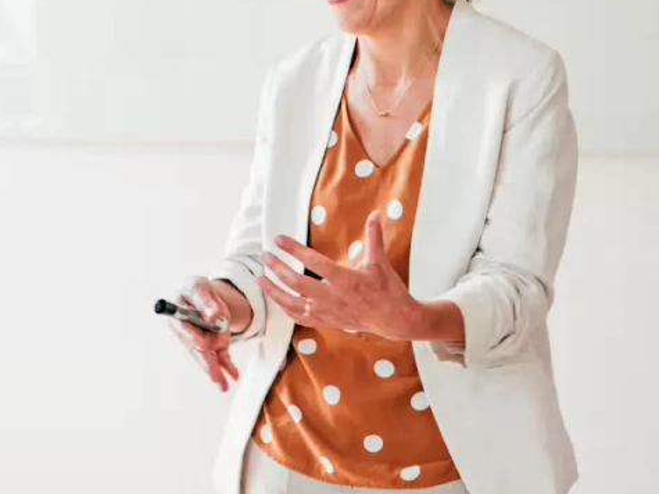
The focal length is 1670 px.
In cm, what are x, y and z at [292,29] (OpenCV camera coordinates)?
(-9, -49, 378)

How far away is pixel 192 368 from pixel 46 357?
362 millimetres

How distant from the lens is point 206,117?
151 inches

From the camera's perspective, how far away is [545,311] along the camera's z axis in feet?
7.48

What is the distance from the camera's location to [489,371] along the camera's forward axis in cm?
228

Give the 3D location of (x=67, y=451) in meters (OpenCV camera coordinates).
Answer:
(-0.64, 0.50, 4.08)

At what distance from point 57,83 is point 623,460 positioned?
158 cm

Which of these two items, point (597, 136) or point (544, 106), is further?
point (597, 136)

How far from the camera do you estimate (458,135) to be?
7.61 feet

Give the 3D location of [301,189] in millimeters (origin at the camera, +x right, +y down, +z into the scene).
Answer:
(-40, -83, 2417)

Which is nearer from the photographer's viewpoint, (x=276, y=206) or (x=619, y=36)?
(x=276, y=206)

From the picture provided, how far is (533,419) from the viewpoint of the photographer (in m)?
2.32

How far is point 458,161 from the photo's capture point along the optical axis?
2324 mm

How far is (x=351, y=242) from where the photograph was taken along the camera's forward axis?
238 centimetres

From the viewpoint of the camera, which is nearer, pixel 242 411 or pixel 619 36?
pixel 242 411

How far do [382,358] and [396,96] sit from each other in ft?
1.25

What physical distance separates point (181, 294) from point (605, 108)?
1607 mm

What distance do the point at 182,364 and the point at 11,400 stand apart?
0.44 metres

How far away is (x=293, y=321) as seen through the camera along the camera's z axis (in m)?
2.37

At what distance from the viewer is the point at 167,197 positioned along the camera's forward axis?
3.92 meters

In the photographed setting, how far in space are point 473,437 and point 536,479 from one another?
111 mm
